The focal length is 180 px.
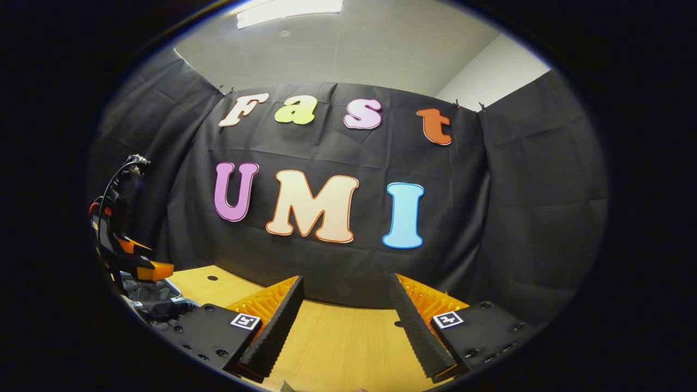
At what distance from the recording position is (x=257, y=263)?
0.65 meters

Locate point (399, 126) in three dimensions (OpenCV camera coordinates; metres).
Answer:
(0.258, -0.425, 0.780)

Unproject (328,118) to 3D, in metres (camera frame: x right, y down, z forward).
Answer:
(-0.103, -0.466, 0.782)

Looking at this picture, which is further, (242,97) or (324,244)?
(242,97)

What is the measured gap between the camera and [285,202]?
681 millimetres

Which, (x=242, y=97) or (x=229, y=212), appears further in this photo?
(x=242, y=97)

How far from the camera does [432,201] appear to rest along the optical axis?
705mm

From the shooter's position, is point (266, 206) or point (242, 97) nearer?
point (266, 206)

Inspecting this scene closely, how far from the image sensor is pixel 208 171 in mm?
681

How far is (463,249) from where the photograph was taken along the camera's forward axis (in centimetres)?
68.2

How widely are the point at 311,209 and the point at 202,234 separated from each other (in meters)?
0.62

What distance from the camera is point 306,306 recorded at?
583mm

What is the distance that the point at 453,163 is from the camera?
74.2cm

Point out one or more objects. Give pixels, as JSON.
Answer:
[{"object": "suitcase", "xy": [155, 306]}]

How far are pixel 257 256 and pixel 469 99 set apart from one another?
207.7 centimetres

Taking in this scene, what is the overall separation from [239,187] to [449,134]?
1101mm

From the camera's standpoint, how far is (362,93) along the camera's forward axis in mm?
824

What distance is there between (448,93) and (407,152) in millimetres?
1661
